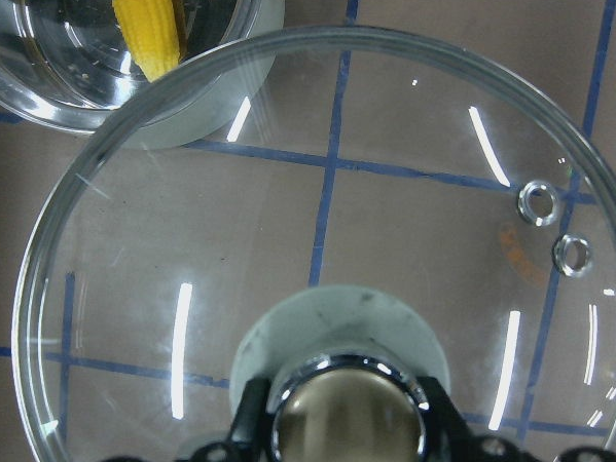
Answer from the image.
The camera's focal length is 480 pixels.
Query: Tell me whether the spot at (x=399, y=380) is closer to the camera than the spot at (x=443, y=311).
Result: yes
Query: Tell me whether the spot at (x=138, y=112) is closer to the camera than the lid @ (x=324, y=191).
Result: yes
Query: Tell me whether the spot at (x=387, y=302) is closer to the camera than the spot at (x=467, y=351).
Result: yes
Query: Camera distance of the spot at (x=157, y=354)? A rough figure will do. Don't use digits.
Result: forty-four centimetres
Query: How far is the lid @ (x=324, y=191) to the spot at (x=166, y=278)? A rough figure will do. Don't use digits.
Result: seventeen centimetres
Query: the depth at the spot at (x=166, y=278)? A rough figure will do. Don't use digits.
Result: forty-three centimetres
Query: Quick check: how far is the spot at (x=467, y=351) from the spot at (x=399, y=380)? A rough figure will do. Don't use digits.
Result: thirty-nine centimetres
